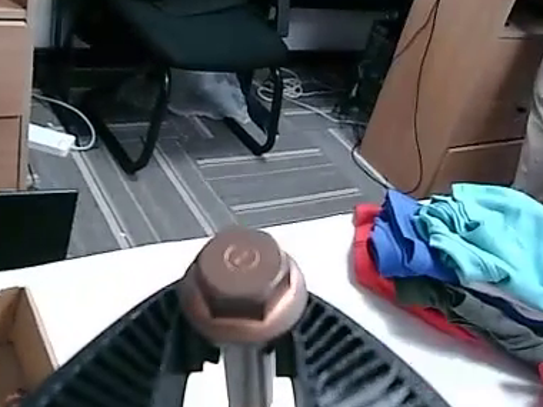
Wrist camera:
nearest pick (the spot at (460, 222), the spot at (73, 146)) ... the spot at (460, 222)
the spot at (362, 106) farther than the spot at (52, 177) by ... 2.4 ft
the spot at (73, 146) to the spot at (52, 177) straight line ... 0.4 ft
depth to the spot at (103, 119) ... 5.7 ft
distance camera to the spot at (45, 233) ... 3.3 ft
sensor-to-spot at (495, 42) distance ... 5.1 ft
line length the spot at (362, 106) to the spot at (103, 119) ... 3.1 ft
